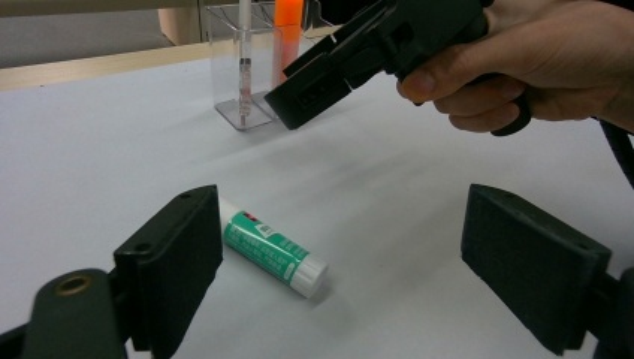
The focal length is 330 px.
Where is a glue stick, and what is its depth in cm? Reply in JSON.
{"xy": [272, 250], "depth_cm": 21.0}
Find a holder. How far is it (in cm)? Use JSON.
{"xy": [244, 68], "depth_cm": 28.5}
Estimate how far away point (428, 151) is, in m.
0.354
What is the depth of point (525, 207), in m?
0.080
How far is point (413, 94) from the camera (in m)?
0.158
